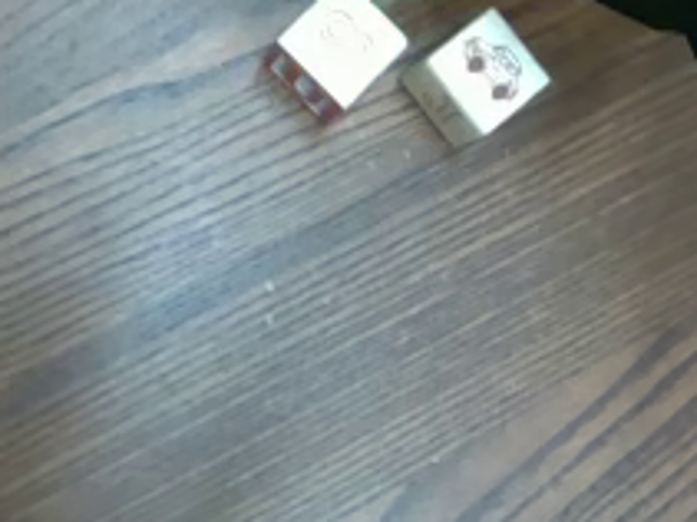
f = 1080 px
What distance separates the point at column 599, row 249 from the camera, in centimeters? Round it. 38 centimeters
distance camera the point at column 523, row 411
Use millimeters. 375 millimeters
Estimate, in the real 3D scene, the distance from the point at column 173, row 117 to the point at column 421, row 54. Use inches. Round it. 3 inches
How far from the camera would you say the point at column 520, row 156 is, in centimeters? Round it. 38 centimeters
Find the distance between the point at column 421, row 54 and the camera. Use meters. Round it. 0.37 meters
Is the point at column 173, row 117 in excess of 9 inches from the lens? Yep
